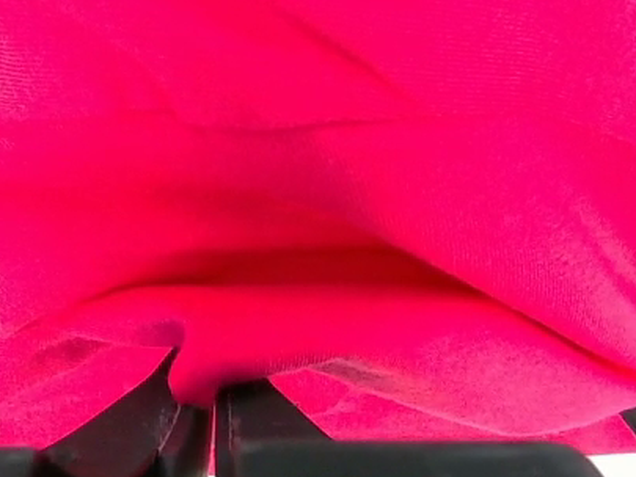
distance from camera to the spot at column 225, row 262? about 116 mm
distance from camera to the spot at column 270, row 124? about 97 mm
distance from camera to the spot at column 267, row 352? about 109 mm
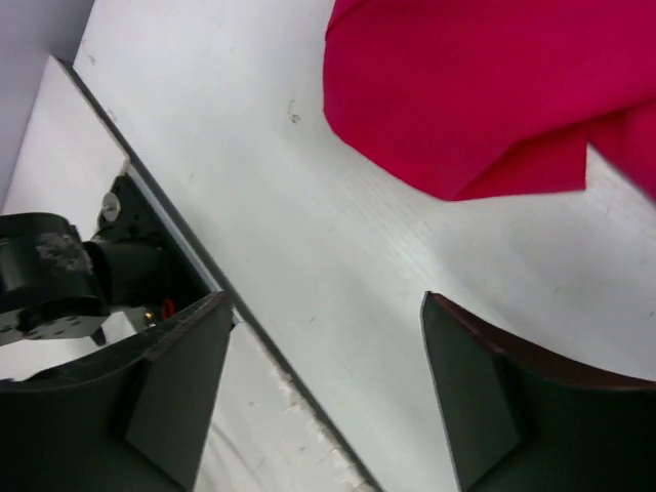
distance from camera to the spot at column 176, row 96? about 351 mm
distance from camera to the spot at column 535, row 310? about 211 mm
distance from camera to the spot at column 427, row 38? about 203 mm
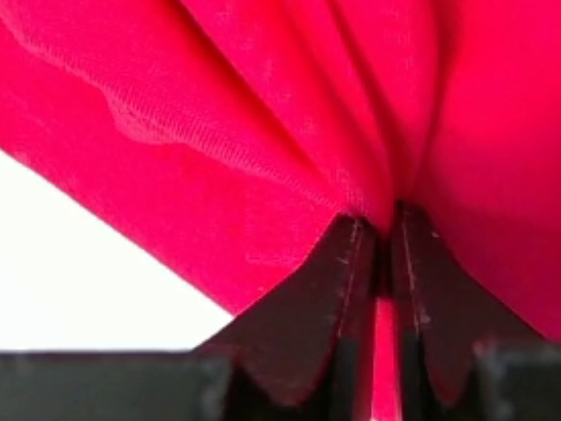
distance from camera to the spot at column 460, row 13? about 124 mm
distance from camera to the spot at column 278, row 182? about 155 mm
distance from camera to the spot at column 49, row 299? about 220 mm
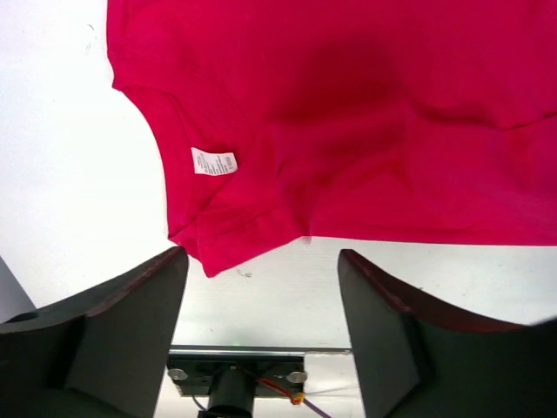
distance from camera to the spot at column 102, row 398? about 79 mm
distance from camera to the spot at column 50, row 188? about 330 mm
distance from camera to the spot at column 249, row 349? about 475 mm
